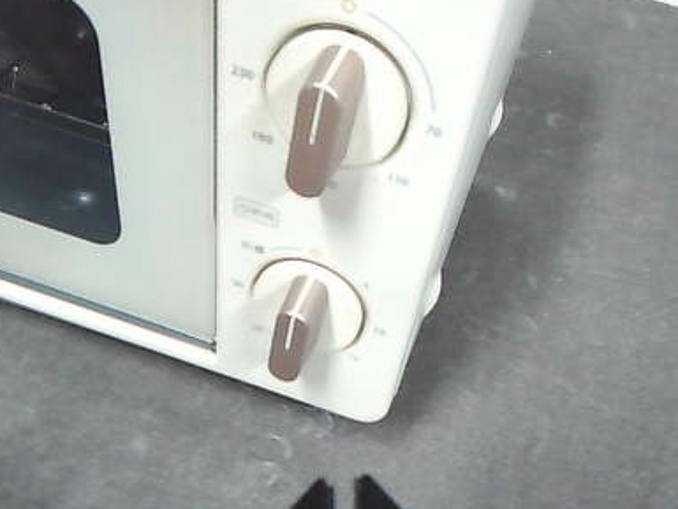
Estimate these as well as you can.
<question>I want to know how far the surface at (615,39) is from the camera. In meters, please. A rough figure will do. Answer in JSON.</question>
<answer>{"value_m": 0.56}</answer>
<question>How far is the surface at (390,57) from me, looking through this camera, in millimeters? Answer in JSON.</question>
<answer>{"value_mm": 181}</answer>
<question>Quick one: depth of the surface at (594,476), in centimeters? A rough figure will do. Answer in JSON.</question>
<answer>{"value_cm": 30}</answer>
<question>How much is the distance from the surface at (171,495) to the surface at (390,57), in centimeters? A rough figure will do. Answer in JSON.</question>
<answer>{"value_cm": 18}</answer>
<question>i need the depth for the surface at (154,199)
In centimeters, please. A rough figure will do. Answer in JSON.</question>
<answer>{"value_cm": 24}</answer>
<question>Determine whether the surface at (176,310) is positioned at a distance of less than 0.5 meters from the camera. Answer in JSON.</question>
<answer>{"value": true}</answer>
